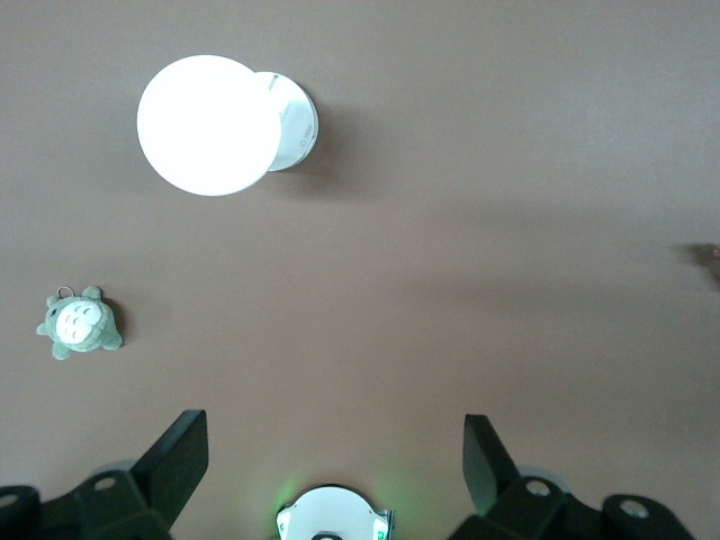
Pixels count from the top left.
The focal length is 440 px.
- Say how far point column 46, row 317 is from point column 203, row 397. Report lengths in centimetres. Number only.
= 25.1
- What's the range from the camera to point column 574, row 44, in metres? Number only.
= 0.530
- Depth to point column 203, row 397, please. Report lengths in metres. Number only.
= 0.691
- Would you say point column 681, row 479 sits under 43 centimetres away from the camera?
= No
